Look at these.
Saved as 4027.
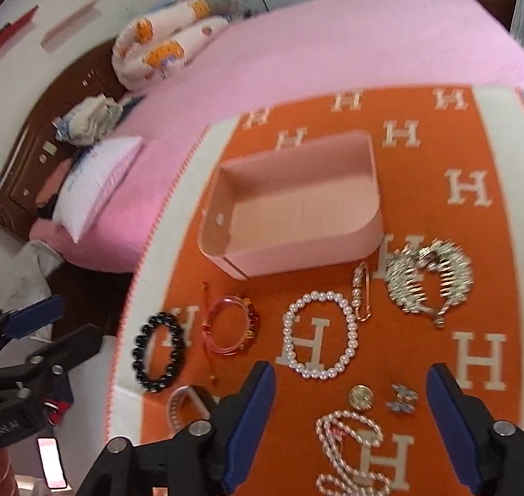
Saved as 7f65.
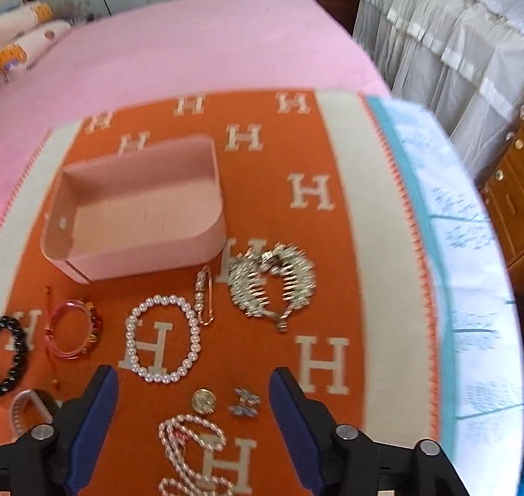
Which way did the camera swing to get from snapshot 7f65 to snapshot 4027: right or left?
Left
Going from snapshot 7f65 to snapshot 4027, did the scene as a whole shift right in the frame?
Yes
